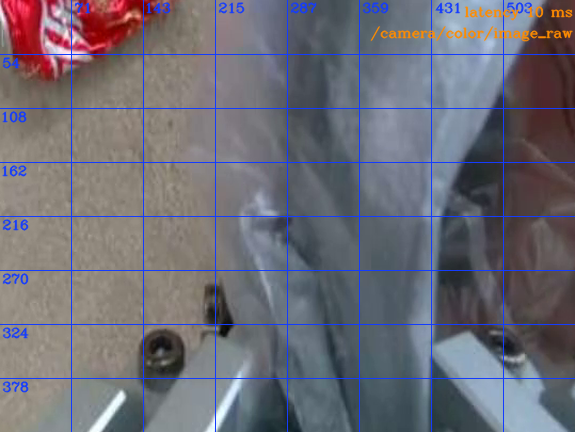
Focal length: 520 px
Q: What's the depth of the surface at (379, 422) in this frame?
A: 95 mm.
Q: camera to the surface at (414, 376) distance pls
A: 92 mm.
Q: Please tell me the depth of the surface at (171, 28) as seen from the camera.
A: 386 mm.
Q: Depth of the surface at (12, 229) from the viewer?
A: 340 mm.
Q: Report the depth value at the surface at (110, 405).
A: 80 mm.
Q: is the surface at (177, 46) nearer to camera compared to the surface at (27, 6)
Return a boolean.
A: False
